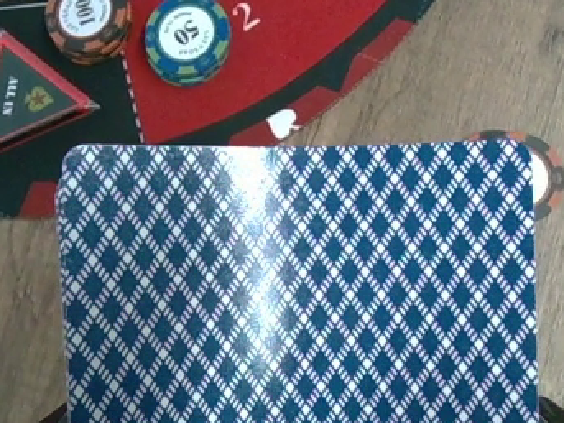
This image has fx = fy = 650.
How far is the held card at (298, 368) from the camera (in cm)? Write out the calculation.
True size ~ 5.7 cm
Edge pixels: (65, 372), (536, 365)
Size in pixels = sqrt((536 - 65)**2 + (372 - 365)**2) = 471 px
Depth = focal length * true size / size in pixels = 650 * 5.7 / 471 = 7.9 cm
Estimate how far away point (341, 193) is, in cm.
8.0
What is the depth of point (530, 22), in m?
0.295
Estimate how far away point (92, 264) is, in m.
0.077
